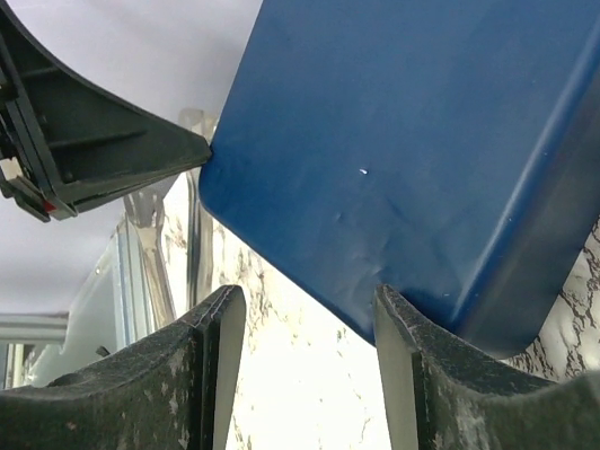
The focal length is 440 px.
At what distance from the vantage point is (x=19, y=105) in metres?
0.21

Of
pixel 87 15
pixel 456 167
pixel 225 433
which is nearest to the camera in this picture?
pixel 225 433

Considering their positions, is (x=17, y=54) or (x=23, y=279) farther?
(x=23, y=279)

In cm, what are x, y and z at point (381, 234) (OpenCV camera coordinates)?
(2.9, 0.3, 15.6)

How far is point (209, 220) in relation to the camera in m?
0.40

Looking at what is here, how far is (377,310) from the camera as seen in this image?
139 mm

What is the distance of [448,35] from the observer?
5.96 inches

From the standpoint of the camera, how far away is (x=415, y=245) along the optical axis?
5.70 inches

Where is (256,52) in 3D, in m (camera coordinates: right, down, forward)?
(-0.024, -0.094, 0.245)

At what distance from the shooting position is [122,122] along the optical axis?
0.24 meters

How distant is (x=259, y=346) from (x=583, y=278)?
0.693 ft

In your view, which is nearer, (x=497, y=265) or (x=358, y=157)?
(x=497, y=265)

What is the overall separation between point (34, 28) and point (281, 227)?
0.31 m

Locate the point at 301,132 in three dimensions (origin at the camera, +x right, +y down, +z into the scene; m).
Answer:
(0.001, -0.042, 0.203)

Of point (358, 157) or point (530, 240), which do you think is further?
point (358, 157)

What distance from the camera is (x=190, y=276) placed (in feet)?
1.31

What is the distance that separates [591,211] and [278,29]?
0.17m

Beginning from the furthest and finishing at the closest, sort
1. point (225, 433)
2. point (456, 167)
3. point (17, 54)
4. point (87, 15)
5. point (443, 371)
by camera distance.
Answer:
point (87, 15), point (17, 54), point (456, 167), point (225, 433), point (443, 371)

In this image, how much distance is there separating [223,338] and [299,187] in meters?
0.09

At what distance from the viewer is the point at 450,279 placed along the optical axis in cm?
13.2

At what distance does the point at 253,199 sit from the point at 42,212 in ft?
0.36

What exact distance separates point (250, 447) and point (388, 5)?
0.28m

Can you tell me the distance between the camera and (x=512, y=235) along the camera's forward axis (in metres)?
0.12
